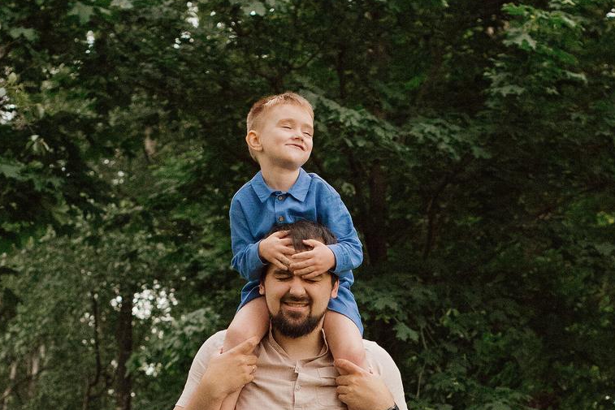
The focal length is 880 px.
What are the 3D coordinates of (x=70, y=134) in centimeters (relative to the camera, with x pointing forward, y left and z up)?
(936, 249, 74)

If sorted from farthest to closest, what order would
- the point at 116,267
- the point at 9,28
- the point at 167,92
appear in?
the point at 116,267, the point at 167,92, the point at 9,28

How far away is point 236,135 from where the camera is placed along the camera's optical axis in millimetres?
9759

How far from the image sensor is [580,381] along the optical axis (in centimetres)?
964

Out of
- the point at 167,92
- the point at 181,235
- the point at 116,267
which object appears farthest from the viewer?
the point at 116,267

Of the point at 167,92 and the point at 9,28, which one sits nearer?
the point at 9,28

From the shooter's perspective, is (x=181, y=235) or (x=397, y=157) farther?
(x=181, y=235)

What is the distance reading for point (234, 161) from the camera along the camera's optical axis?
10.2 m

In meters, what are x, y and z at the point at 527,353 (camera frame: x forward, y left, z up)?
(9.13, -2.30, -1.55)

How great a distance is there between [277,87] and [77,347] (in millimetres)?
14672

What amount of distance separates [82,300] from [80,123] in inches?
388

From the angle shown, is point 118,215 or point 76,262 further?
point 76,262

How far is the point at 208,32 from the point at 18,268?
1031 cm

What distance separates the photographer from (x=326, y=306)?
3104 millimetres

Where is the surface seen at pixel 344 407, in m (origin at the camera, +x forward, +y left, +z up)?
(3.04, -0.13, -0.70)

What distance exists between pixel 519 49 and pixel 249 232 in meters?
6.32

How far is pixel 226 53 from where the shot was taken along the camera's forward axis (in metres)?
9.57

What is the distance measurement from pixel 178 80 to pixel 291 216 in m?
6.30

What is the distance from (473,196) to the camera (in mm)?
10059

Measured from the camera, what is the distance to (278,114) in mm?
3239

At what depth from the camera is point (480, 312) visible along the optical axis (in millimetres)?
8945

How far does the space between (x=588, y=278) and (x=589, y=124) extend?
1.76 meters

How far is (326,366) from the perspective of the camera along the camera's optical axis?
310 centimetres
